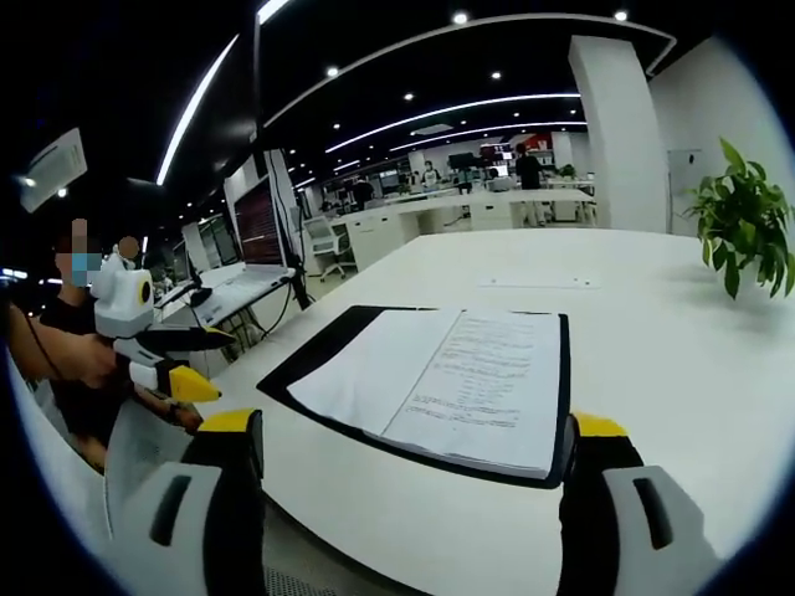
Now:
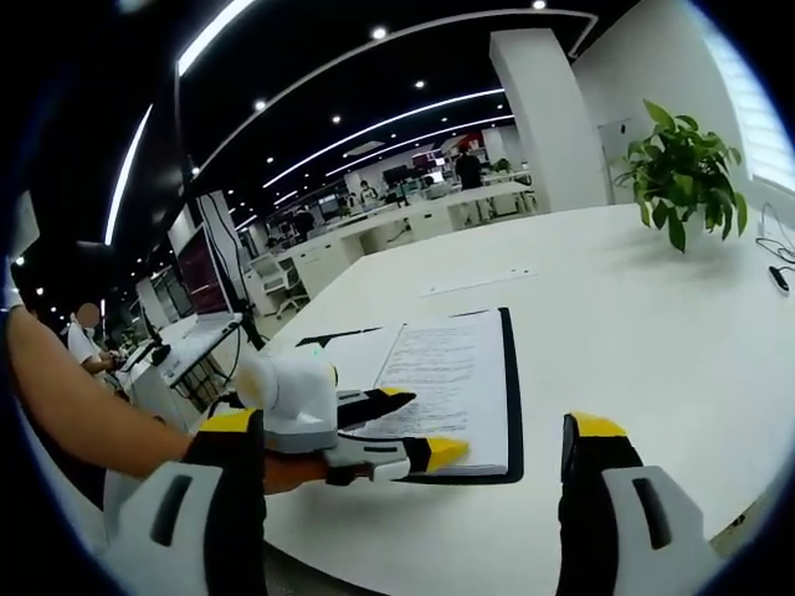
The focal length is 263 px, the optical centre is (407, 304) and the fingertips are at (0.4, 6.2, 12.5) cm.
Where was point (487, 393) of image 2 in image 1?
[540, 395]
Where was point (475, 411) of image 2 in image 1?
[526, 411]
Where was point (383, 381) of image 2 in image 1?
[437, 364]
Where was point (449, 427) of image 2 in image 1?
[499, 422]
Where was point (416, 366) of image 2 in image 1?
[472, 355]
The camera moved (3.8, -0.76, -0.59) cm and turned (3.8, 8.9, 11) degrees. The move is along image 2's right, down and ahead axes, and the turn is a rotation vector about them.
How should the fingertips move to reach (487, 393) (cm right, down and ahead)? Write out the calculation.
In image 1: (540, 395)
Lens distortion: too large to triangulate
Depth by eye ≈ 28.6 cm
Right of the camera ≈ 9.3 cm
Down from the camera ≈ 10.5 cm
Offset = (right, down, depth) - fingertips = (9.3, 10.5, 28.6) - (0.4, 6.2, 12.5) = (8.9, 4.3, 16.1) cm
Would closing now pinch that exact spot? no
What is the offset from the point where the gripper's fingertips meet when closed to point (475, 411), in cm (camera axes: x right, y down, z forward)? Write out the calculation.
In image 1: (526, 411)
Lens distortion: too large to triangulate
Depth by eye ≈ 26.8 cm
Right of the camera ≈ 7.5 cm
Down from the camera ≈ 11.9 cm
Offset = (right, down, depth) - fingertips = (7.5, 11.9, 26.8) - (0.4, 6.2, 12.5) = (7.1, 5.7, 14.3) cm
Would closing now pinch that exact spot? no
